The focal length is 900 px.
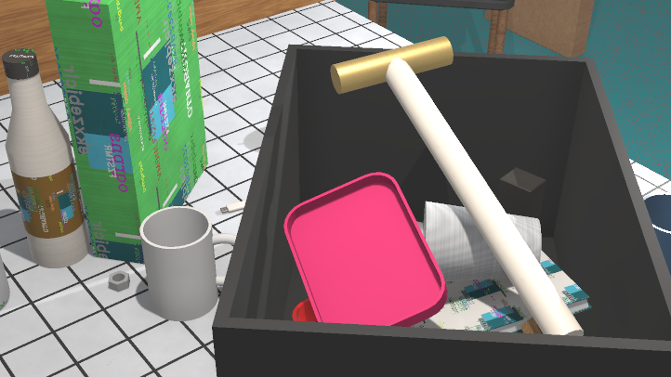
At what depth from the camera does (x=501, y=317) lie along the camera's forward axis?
2.264 feet

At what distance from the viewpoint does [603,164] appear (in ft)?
2.525

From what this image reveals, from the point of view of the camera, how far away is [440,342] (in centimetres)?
55.4

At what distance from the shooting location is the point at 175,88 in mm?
966

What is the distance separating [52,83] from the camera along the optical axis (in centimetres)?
127.5

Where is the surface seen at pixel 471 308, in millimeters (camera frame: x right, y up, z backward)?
(111, -98, -724)

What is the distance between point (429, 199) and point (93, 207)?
35.2 cm

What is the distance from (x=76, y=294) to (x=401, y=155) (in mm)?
360

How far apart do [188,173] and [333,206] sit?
34.8 centimetres

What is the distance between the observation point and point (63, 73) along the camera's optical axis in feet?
2.736

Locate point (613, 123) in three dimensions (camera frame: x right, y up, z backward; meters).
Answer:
(0.241, 0.057, -0.768)

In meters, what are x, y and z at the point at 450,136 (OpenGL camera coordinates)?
(0.095, 0.043, -0.738)

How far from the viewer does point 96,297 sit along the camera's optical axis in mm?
908

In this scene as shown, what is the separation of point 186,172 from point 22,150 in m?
0.213

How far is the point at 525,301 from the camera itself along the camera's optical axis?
2.125 ft

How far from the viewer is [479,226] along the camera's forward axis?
69.2cm

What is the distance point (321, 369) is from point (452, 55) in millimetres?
355
